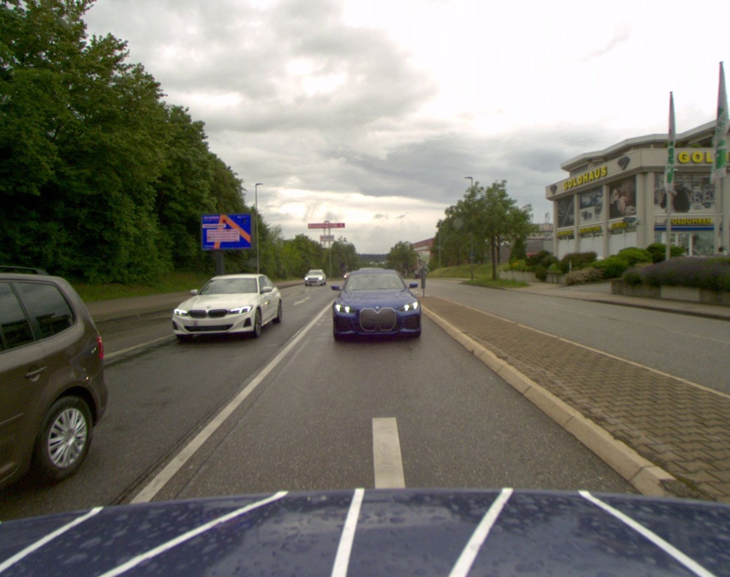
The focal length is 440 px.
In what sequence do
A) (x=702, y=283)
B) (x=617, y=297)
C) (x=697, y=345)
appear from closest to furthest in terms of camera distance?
(x=697, y=345)
(x=702, y=283)
(x=617, y=297)

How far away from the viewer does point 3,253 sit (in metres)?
19.8

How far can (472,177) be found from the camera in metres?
41.8

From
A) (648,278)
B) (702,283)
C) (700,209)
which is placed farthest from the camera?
(700,209)

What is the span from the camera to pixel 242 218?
32.0 metres

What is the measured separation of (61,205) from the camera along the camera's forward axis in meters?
20.7

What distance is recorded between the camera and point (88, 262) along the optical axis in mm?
24003

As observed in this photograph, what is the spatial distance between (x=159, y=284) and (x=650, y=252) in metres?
35.2

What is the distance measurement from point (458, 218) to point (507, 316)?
78.3 ft

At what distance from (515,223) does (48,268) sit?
33695 millimetres

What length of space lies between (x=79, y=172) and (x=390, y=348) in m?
19.8

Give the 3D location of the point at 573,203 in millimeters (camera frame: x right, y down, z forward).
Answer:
(22430, -9222, 47054)

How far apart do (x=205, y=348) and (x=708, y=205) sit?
1630 inches

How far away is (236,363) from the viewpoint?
8.12 m

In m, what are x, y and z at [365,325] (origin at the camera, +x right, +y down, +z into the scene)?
(0.01, 0.74, 8.99)

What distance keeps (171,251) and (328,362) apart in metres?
30.3

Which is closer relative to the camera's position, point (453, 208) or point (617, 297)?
point (617, 297)

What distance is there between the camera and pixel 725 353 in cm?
792

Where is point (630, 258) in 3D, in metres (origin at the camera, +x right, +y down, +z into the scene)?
(18.58, -2.15, 30.73)

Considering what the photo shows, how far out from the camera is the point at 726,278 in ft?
48.0

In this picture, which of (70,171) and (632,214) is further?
(632,214)

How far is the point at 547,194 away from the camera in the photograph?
5131 centimetres

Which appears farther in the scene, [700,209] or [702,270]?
[700,209]
